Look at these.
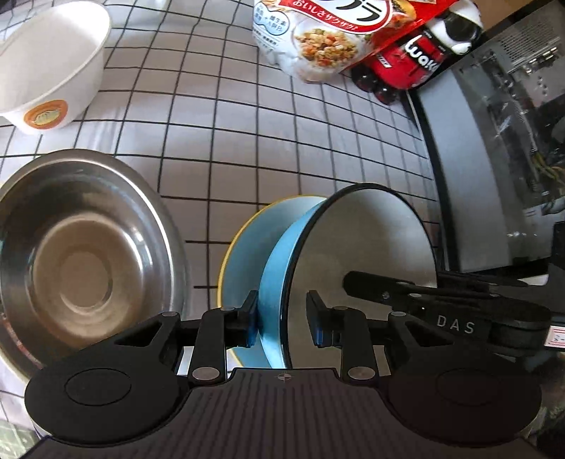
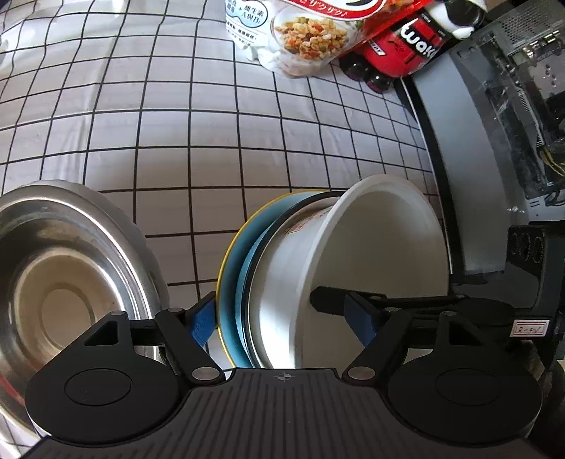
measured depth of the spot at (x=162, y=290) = 145mm
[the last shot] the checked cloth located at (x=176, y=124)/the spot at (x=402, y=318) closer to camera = The spot at (x=402, y=318)
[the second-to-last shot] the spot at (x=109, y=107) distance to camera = 206mm
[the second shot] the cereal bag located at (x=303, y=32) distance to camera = 216mm
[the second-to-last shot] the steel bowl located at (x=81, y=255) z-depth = 170mm
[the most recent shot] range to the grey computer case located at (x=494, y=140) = 248mm
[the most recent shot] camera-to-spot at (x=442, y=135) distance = 324mm
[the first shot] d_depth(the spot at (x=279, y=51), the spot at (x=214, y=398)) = 227mm
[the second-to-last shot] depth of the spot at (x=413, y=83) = 317mm
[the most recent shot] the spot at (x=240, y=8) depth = 197mm
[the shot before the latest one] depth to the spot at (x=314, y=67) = 291mm
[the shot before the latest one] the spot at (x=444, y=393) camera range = 46mm
